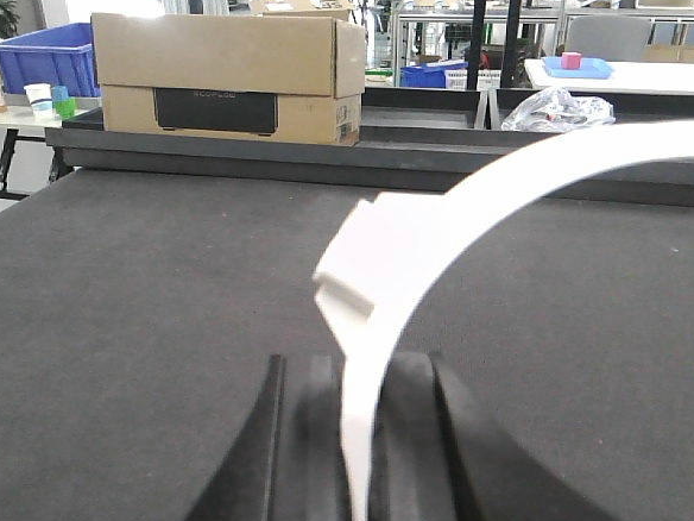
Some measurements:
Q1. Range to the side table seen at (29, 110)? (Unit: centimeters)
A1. 175.0 centimeters

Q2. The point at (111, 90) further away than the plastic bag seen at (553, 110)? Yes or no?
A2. no

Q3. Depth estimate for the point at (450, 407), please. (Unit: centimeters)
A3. 9.2 centimeters

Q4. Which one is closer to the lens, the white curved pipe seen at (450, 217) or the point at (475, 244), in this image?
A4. the white curved pipe seen at (450, 217)

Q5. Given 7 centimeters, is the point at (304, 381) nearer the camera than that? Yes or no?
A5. no

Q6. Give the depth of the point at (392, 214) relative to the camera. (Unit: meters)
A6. 0.112 meters

